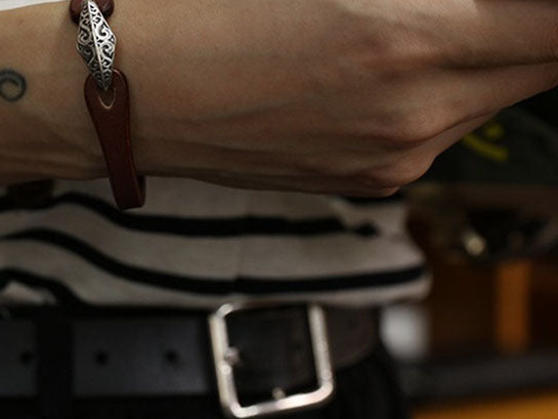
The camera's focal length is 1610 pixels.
1. For a two-finger grasp, how wide is the silver belt buckle at x=277, y=393? Tell me briefly.
0.045 metres wide.
